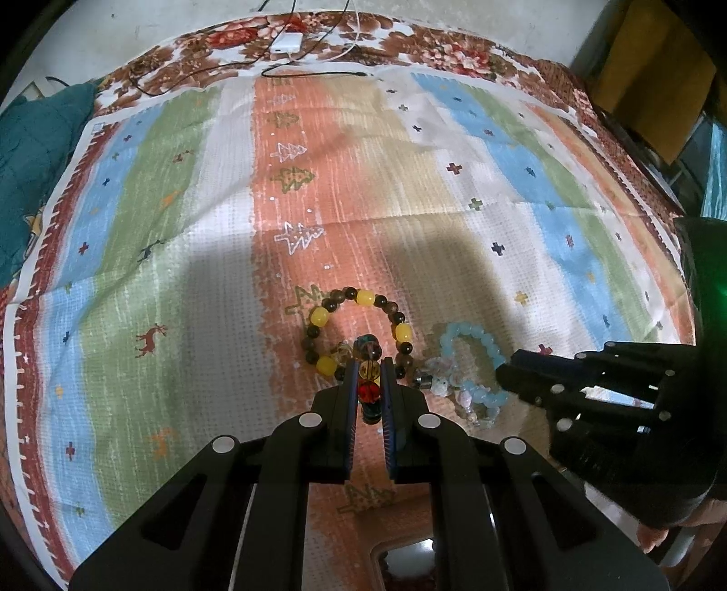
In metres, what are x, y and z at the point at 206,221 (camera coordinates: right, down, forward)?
(-0.143, -0.070, 0.210)

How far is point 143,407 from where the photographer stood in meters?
0.150

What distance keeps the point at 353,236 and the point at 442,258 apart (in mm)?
83

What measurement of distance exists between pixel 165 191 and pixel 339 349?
10.30 inches

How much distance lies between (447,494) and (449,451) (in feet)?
0.049

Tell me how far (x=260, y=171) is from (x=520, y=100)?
707 mm

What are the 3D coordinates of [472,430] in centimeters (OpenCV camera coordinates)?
(7.9, 9.8, 18.6)

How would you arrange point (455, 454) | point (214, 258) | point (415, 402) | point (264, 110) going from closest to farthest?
point (455, 454) → point (415, 402) → point (214, 258) → point (264, 110)

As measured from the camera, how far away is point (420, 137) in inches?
13.19

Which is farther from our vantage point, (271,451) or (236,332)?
(236,332)

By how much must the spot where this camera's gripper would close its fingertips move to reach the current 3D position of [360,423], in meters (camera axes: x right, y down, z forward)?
(-0.005, 0.049, 0.046)

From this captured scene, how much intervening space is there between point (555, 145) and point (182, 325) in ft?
2.314

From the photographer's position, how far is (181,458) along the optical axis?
14.1 centimetres

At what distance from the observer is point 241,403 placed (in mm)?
169

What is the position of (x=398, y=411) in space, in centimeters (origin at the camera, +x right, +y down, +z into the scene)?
(0.9, 3.5, 8.4)

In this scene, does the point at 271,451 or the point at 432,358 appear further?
the point at 432,358

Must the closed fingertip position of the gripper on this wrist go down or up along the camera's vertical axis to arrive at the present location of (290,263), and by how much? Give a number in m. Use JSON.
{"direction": "up", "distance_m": 0.065}

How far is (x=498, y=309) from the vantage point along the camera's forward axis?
23.3 cm

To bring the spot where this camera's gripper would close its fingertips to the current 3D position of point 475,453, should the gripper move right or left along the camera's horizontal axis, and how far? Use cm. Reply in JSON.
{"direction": "right", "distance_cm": 3.1}

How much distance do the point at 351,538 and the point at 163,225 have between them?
309 millimetres

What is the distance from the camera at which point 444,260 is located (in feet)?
0.808

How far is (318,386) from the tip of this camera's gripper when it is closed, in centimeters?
6.9

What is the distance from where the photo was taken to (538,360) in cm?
14.6

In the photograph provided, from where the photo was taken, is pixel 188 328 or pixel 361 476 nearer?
pixel 361 476

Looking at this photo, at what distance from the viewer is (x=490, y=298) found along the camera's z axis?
0.237m

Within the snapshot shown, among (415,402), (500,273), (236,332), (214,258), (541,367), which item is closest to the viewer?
(415,402)

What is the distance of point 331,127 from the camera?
12.25 inches
